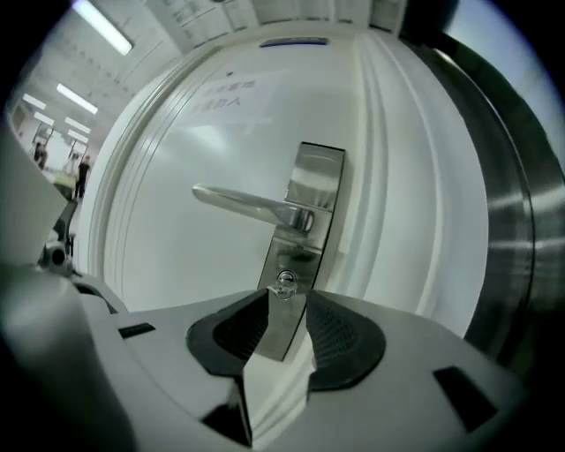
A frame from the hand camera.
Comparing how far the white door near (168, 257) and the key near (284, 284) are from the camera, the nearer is the key.
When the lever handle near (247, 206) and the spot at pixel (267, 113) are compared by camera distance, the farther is the spot at pixel (267, 113).
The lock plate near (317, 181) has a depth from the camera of 0.171 metres.
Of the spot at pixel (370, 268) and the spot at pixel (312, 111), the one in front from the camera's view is the spot at pixel (370, 268).
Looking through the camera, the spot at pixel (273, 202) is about 0.114 metres away.
